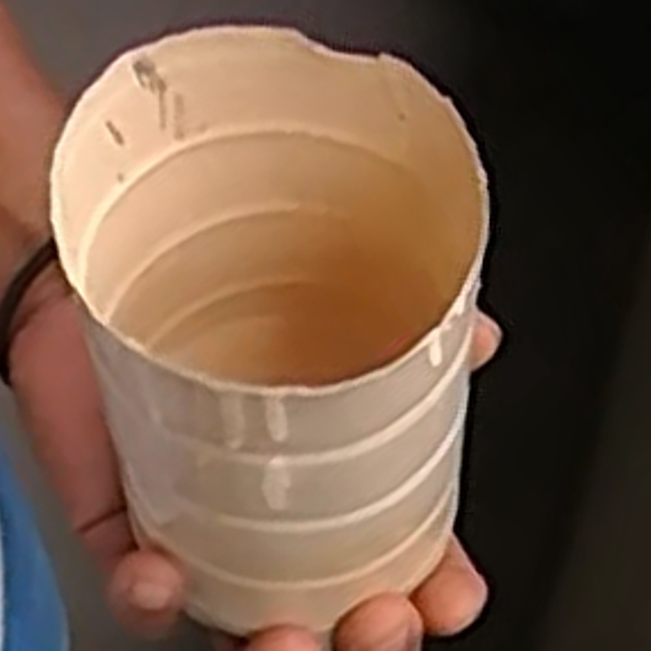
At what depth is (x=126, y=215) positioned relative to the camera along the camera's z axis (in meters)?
0.373

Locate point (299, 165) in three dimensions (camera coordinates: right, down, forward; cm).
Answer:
(-0.6, -3.6, 36.5)

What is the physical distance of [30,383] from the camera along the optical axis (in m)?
0.434

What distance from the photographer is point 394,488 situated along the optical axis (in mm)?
344

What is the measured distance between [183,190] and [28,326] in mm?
88

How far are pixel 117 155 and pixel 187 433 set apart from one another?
0.219ft

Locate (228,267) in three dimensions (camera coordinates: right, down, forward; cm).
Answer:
(-2.3, -1.4, 38.7)

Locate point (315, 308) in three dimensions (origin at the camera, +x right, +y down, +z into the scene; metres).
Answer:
(-0.003, -0.004, 0.423)

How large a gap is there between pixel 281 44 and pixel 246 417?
82mm

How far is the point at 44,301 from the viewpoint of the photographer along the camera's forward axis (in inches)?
17.13

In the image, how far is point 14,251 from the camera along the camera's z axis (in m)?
0.443

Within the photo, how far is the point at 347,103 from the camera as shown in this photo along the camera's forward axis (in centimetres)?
34.7

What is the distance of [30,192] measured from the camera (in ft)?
1.462

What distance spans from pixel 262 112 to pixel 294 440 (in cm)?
8.1

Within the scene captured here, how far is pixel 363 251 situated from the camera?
403 millimetres

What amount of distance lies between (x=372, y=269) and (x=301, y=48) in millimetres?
87

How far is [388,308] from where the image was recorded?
41.6 cm
